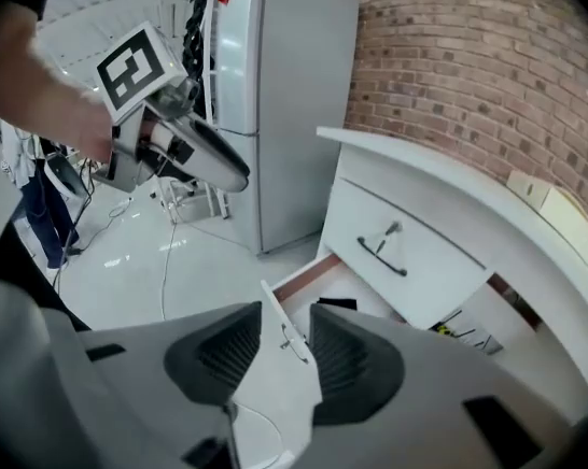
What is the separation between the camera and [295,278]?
18.09 inches

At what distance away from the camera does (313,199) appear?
0.953 metres

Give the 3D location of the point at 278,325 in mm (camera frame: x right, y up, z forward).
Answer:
(-67, -405, 671)

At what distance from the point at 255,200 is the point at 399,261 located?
0.610 meters

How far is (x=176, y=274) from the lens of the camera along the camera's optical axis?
0.780 meters

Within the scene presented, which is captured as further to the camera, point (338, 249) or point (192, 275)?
point (192, 275)

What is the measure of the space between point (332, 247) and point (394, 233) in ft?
0.585

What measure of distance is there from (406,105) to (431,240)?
0.696 meters

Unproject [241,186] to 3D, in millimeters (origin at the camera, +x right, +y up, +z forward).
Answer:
(-55, 50, 162)

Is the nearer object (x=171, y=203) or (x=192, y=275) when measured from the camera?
(x=192, y=275)

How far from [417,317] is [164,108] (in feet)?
1.517

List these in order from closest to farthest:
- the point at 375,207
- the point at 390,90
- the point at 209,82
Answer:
the point at 375,207 < the point at 390,90 < the point at 209,82

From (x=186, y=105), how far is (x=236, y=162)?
0.296 ft

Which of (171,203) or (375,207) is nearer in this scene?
(375,207)

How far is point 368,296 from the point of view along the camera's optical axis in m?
0.491

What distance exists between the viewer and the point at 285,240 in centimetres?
101.6

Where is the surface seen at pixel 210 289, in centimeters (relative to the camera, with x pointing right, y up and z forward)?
(-42.3, -28.8, 75.4)

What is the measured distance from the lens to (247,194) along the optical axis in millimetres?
711

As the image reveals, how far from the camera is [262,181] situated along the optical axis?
669 millimetres

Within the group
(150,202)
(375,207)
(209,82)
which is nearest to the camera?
(375,207)

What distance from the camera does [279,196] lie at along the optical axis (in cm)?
77.7

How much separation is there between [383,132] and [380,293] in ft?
2.414

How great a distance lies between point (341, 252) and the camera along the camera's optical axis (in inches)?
15.08
